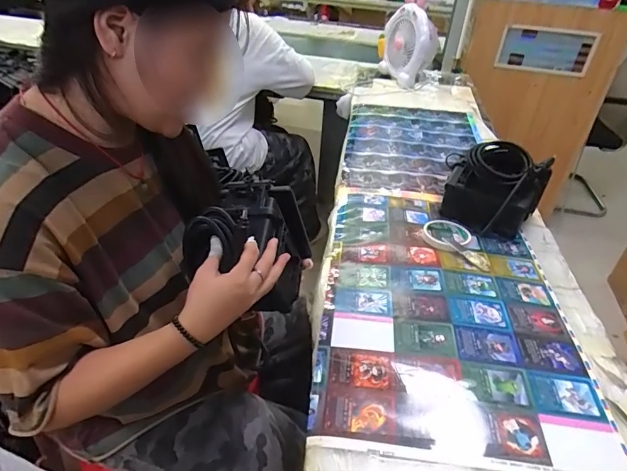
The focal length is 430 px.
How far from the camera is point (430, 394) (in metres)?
0.556

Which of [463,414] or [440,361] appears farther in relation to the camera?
[440,361]

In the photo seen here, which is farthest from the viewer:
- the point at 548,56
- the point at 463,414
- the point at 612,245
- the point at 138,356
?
the point at 612,245

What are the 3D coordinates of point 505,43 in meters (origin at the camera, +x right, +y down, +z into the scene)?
(0.772, -0.769, 1.714)

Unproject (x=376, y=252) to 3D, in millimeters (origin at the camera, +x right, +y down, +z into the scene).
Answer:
(115, 31, 787)

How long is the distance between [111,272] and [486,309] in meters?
0.542

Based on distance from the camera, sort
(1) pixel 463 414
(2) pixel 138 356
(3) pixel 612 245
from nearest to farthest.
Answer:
(2) pixel 138 356 < (1) pixel 463 414 < (3) pixel 612 245

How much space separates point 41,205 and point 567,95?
6.340ft

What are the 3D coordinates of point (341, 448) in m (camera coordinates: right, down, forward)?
(0.033, 0.251, 0.502)

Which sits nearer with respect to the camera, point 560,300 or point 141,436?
point 141,436

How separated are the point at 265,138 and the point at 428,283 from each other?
3.385 feet

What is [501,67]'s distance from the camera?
1772 millimetres

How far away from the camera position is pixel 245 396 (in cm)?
72.1

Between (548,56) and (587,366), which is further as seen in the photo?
(548,56)

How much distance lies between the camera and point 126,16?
0.405m

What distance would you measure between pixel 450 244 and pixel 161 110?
552 mm

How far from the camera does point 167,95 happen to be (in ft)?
1.531

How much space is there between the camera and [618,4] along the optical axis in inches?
60.88

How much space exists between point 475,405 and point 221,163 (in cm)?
92.4

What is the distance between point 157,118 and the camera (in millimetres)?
490

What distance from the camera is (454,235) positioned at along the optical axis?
820 millimetres

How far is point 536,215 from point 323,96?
961mm

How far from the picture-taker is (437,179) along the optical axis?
101.5 cm
